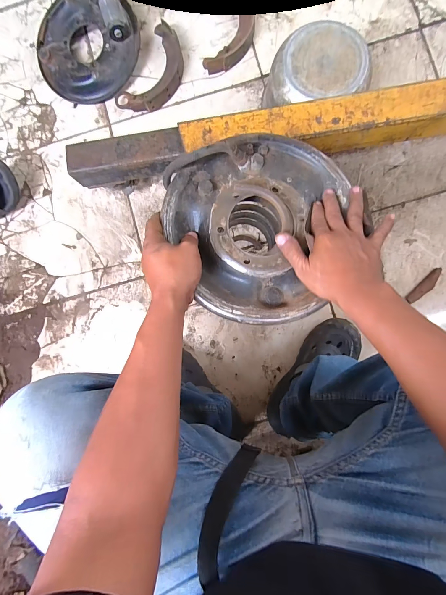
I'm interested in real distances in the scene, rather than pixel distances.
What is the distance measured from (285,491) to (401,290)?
538 millimetres

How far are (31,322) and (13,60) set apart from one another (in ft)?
2.218

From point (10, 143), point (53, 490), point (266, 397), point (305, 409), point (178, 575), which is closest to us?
point (53, 490)

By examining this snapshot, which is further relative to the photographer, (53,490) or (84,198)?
(84,198)

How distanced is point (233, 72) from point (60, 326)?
760mm

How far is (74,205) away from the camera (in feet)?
2.340

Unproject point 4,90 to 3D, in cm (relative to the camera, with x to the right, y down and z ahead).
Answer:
(-56.5, -53.6, 73.4)

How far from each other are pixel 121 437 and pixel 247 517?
0.173m

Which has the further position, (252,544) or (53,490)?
(252,544)

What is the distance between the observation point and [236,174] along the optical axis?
1.331ft

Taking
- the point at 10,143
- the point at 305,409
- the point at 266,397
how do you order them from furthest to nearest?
the point at 10,143 > the point at 266,397 > the point at 305,409

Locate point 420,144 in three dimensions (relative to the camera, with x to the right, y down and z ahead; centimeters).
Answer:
(46.6, -36.0, 66.9)

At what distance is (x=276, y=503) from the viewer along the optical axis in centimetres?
31.2

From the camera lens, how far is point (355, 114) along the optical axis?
51.6 centimetres

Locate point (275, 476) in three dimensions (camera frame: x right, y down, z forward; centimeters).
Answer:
(6.2, 21.4, 33.9)

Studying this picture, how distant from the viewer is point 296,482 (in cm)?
32.8

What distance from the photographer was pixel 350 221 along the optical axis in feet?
1.203

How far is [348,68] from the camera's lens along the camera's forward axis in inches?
22.07

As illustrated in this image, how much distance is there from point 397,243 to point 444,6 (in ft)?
1.872

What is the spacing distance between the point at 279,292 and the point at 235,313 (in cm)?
7.1

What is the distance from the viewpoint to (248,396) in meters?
0.667

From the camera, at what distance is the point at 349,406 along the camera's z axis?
45.1 cm

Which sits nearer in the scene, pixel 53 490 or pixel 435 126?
pixel 53 490
